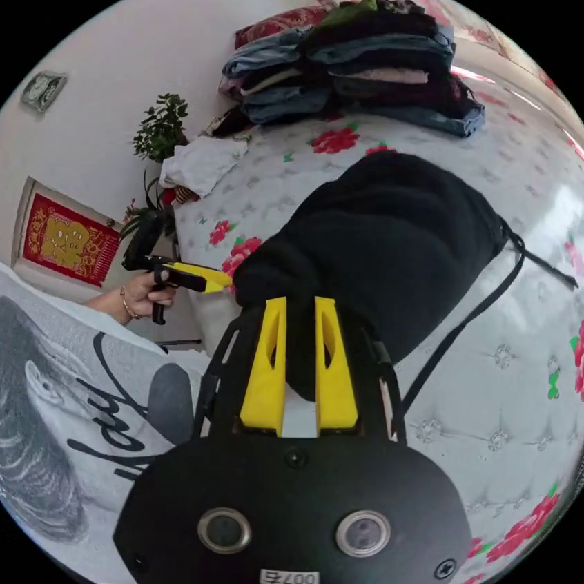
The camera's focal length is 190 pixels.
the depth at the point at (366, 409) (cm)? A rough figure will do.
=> It's 6 cm away.
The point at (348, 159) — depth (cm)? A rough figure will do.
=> Its depth is about 34 cm.
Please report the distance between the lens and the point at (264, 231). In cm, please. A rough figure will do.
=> Maybe 37 cm.
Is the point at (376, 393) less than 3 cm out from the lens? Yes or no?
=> No
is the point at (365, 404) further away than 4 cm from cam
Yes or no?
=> Yes
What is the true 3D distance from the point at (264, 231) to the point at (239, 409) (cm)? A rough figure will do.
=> Estimated: 35 cm.
